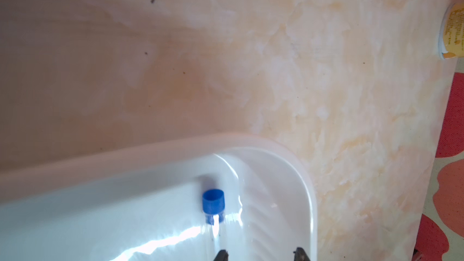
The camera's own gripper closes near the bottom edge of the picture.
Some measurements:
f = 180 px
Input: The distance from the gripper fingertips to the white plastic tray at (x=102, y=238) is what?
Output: Approx. 8.7 cm.
